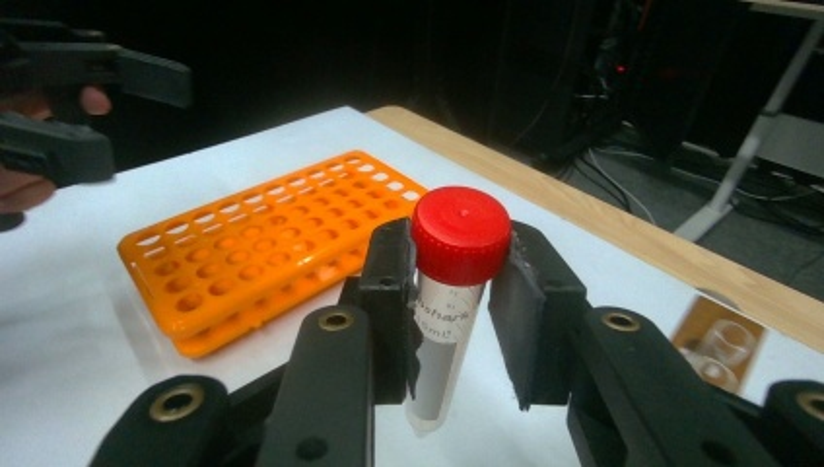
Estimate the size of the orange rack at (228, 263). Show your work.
Actual span ≈ 23.7 cm
Opposite edges: (147, 304), (402, 176)
Span in the image = √((402 - 147)² + (304 - 176)²) = 285 px
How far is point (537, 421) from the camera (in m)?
0.273
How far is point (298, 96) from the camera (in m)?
1.297
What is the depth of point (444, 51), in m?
1.587
